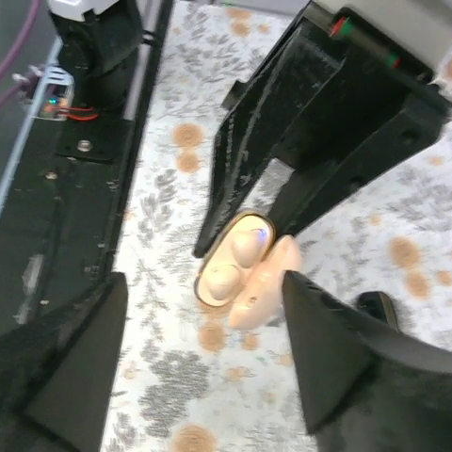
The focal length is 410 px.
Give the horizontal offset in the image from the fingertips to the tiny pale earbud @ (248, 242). Close to 20 millimetres to the right.
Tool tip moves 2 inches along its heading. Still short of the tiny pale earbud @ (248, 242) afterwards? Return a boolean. False
